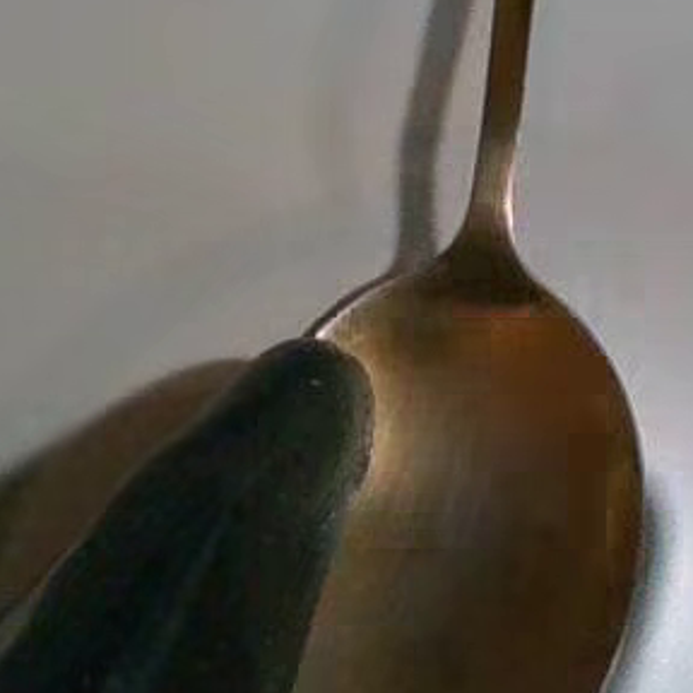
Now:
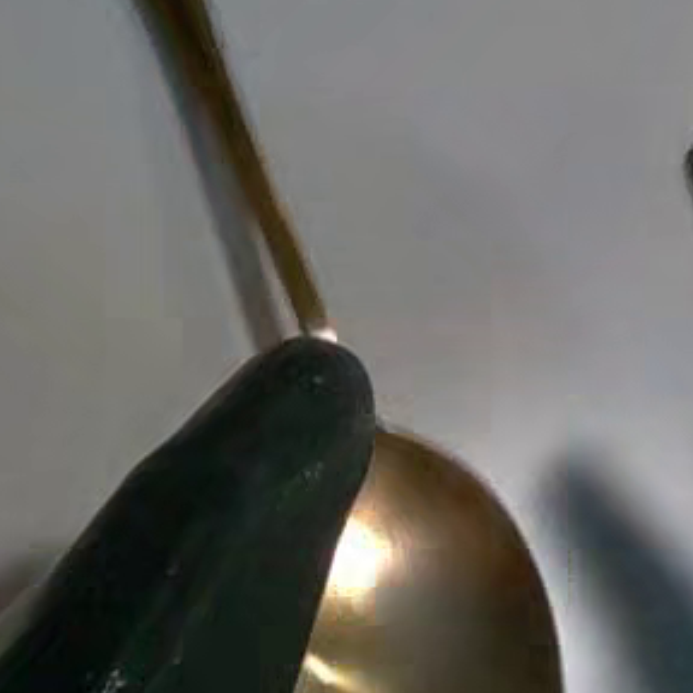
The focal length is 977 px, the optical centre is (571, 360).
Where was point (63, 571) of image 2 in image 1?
on the gripper
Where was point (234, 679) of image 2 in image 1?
on the gripper
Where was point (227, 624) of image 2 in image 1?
on the gripper
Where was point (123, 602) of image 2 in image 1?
on the gripper
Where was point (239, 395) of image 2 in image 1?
on the gripper
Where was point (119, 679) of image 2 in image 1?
on the gripper
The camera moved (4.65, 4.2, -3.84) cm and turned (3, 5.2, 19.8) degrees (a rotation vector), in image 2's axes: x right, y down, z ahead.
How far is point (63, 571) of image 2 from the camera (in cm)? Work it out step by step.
Match in image 1: it moves with the camera, so can't triangulate
Depth by eye ≈ 6.5 cm
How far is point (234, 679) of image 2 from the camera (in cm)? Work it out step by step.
Match in image 1: it moves with the camera, so can't triangulate
Depth by eye ≈ 6.9 cm
